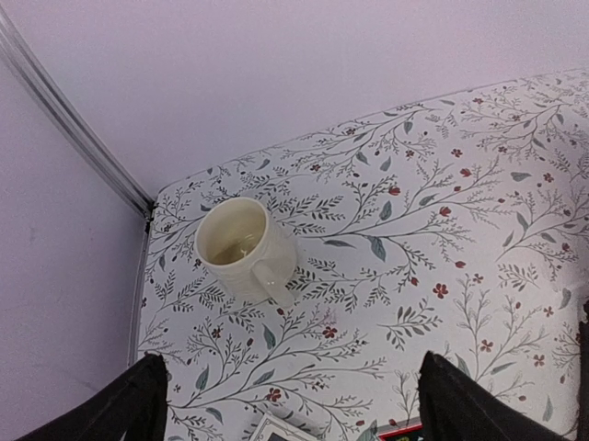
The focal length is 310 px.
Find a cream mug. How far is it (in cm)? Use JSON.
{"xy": [254, 262], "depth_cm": 30.8}
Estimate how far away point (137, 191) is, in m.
0.549
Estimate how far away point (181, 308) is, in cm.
39.2
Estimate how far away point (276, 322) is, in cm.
34.3
